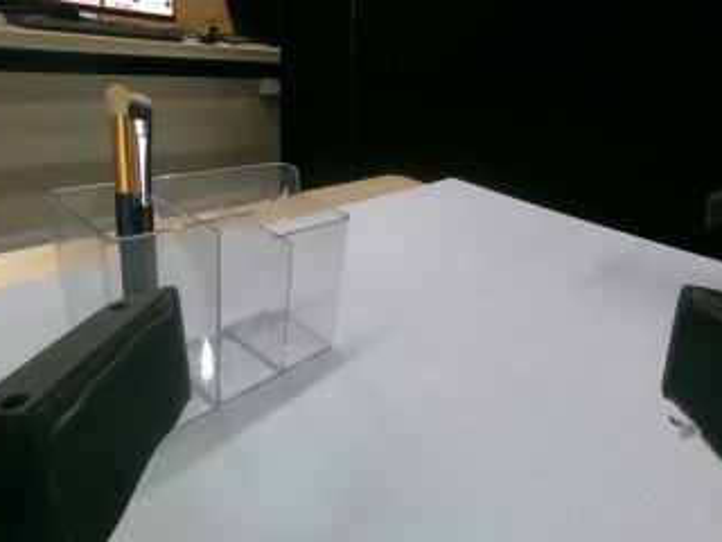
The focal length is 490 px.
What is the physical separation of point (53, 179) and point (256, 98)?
29.66 inches

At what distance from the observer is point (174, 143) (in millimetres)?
1633

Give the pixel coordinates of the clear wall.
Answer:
[181, 294]

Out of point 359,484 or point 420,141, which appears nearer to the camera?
point 359,484

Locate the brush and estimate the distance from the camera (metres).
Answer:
(125, 170), 0.220 metres

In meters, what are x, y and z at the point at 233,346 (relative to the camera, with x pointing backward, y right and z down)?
(-0.234, -0.060, 0.036)

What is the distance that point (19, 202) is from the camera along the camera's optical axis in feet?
4.348

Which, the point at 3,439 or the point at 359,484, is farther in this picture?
the point at 359,484

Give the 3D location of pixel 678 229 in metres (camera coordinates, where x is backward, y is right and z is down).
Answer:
(-1.051, 0.702, -0.093)

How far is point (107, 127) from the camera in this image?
4.717ft

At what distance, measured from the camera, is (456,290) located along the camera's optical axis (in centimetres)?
39.4

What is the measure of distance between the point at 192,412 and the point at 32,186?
4.591ft

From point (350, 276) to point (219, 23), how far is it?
2.119 metres

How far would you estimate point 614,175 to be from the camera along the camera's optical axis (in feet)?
3.657

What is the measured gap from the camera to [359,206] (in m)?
0.551

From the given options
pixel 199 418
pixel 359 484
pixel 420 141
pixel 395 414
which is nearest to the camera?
pixel 359 484

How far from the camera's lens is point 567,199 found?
1.215 meters

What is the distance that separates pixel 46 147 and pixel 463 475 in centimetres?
148.0

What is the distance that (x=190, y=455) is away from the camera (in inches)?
8.52
